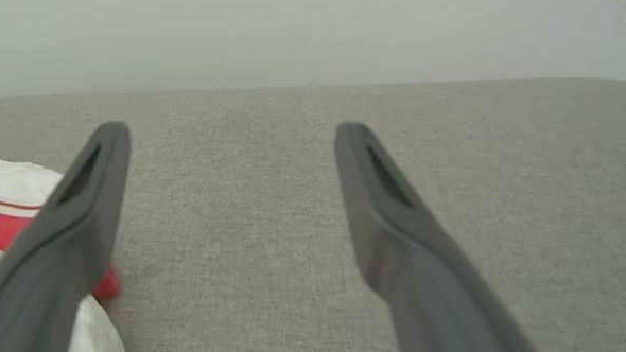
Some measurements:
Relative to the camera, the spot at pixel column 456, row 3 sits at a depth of 24.3 in.
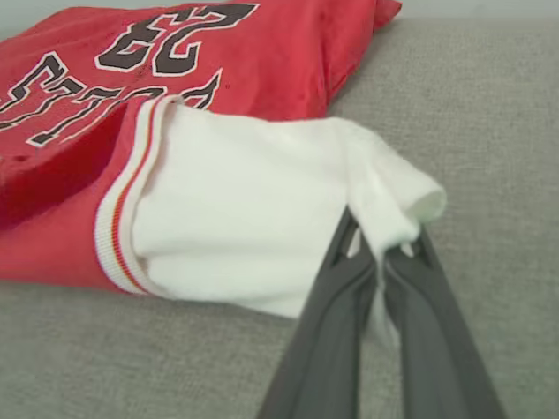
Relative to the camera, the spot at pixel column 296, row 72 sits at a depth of 9.6 in.
